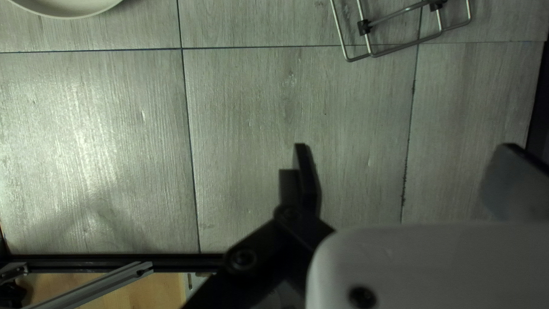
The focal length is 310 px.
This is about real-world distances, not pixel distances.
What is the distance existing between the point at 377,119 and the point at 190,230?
1.071 ft

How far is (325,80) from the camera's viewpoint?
1.358 feet

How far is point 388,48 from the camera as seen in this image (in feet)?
1.313

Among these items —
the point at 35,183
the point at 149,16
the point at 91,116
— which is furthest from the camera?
the point at 35,183

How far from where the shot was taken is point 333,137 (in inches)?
17.09

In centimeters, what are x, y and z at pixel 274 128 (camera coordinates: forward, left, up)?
(43.3, -0.4, 3.4)

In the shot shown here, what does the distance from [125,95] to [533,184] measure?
441 mm

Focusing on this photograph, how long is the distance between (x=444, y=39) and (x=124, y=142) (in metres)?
0.458

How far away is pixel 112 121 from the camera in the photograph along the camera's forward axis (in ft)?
1.432

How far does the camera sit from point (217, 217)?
472 millimetres

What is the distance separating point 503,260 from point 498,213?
0.273 feet

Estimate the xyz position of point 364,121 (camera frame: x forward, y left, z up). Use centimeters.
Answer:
(42.7, -12.9, 4.4)

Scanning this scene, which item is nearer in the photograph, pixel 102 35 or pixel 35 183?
pixel 102 35

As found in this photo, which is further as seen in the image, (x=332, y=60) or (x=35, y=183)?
(x=35, y=183)

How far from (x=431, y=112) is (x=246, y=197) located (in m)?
0.287

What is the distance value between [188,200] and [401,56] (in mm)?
363

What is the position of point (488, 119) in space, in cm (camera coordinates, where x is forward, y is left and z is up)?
(42.2, -29.9, 4.6)

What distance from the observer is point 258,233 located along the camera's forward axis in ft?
0.349

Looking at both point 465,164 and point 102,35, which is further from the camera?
point 465,164

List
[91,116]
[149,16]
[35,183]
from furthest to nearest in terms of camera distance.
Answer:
[35,183] → [91,116] → [149,16]

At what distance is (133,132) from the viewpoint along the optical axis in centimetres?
44.0

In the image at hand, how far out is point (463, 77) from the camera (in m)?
0.408

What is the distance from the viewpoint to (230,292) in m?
0.090
